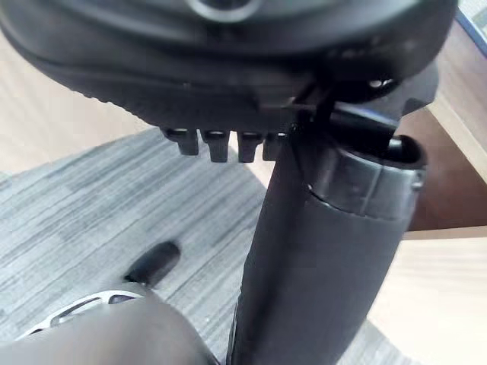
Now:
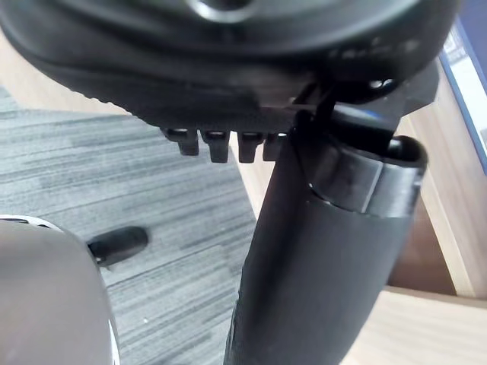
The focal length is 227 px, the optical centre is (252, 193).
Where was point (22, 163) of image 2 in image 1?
[35, 225]
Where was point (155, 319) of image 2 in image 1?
[215, 315]
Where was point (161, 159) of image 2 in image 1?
[158, 171]
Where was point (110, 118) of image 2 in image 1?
[94, 151]
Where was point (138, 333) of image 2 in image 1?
[205, 332]
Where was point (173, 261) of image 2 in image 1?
[209, 260]
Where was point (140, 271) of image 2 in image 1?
[184, 280]
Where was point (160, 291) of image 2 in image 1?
[210, 290]
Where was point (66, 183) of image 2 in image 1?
[83, 228]
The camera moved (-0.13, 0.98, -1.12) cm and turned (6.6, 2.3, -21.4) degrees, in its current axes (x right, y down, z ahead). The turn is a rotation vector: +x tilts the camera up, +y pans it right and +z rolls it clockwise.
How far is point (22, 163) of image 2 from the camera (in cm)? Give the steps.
Same point in image 1: (35, 225)
Lens distortion: small
Corrected for the turn = (35, 225) rotated by (-6.6, -2.3, 21.4) degrees = (15, 166)
Shift in x = 15 - 22 = -7 px, too small to triangulate
Estimated depth: about 48.3 cm
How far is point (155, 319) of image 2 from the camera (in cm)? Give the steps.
Same point in image 1: (215, 315)
Lens distortion: small
Corrected for the turn = (215, 315) rotated by (-6.6, -2.3, 21.4) degrees = (152, 326)
Shift in y = 326 - 319 = 7 px, too small to triangulate
Estimated depth: about 52.6 cm
